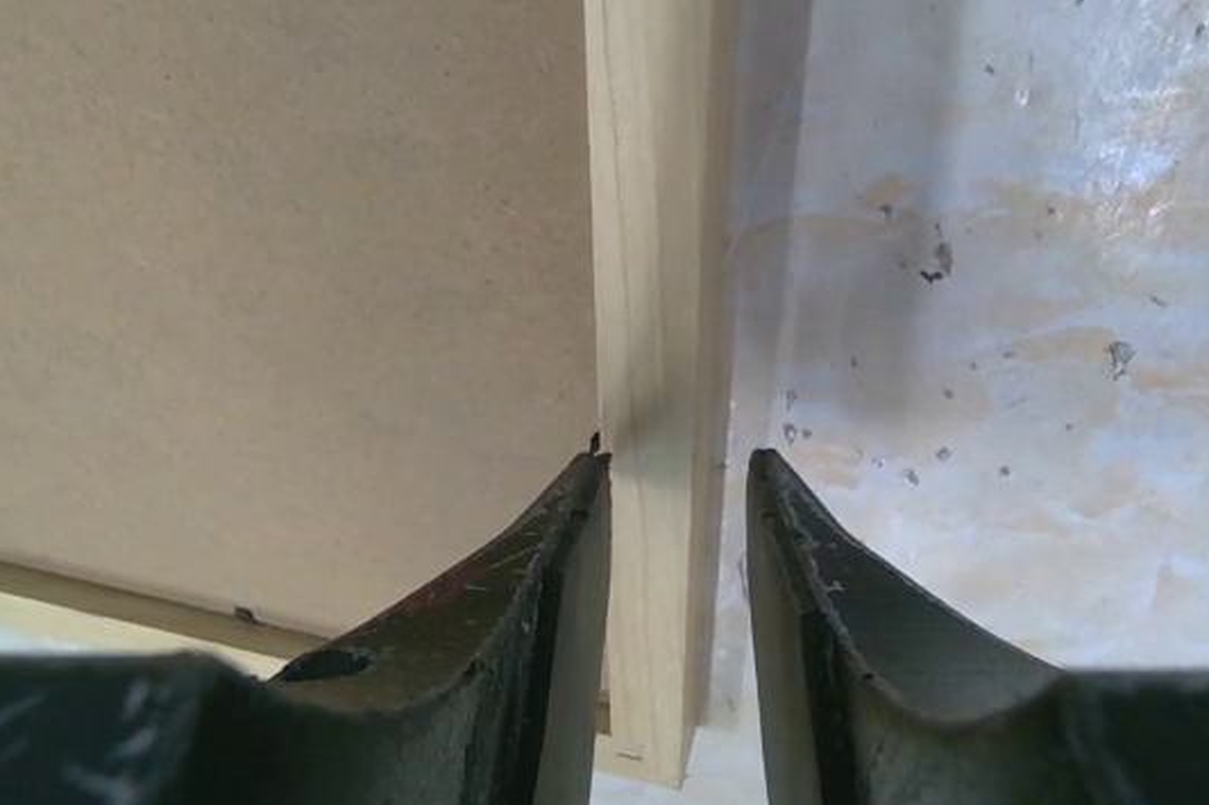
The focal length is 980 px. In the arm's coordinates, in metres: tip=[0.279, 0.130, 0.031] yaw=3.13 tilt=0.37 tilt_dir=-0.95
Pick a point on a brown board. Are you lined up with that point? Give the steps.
Brown board: at (171, 350)
Spot straight below the gripper: (685, 448)
Gap right in the picture ≈ -0.099 m
Gap up in the picture ≈ -0.001 m
Picture right, in the arm's axes = (cos(yaw), sin(yaw)) = (cos(3.13), sin(3.13)) = (-1.000, 0.012)
Picture up, in the arm's axes = (-sin(yaw), cos(yaw)) = (-0.012, -1.000)
Move = gap right · picture right + gap up · picture up = -0.099 · (-1.000, 0.012) + (-0.001) · (-0.012, -1.000) = (0.099, 0.000) m
Goal = tip + move = (0.279, 0.130) + (0.099, 0.000) = (0.378, 0.130) m
Distance to move = √(0.099² + 0.000²) = 0.099 m
Lined up (within 0.02 m)? 0.099 ≥ 0.02, so no
